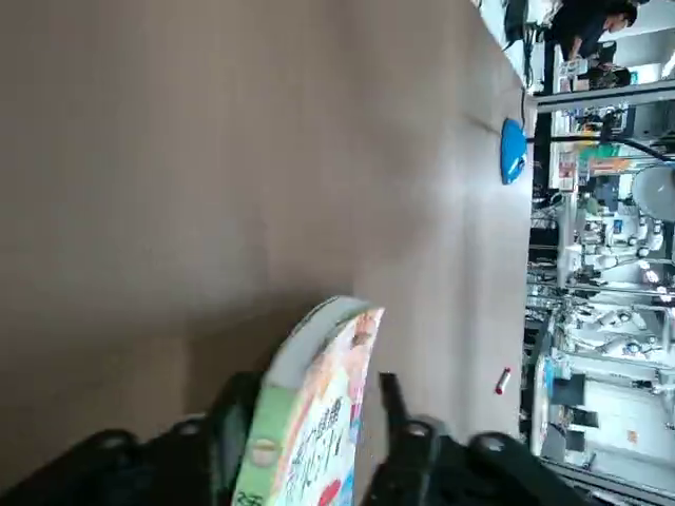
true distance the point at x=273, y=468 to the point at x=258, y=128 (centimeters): 16.8
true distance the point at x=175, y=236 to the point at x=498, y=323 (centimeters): 76.4
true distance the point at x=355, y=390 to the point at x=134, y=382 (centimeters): 11.7
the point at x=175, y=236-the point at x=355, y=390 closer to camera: point at x=175, y=236
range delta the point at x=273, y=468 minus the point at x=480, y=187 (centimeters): -50.0
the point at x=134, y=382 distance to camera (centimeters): 17.0
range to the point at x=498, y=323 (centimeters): 82.3
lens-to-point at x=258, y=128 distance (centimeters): 22.4
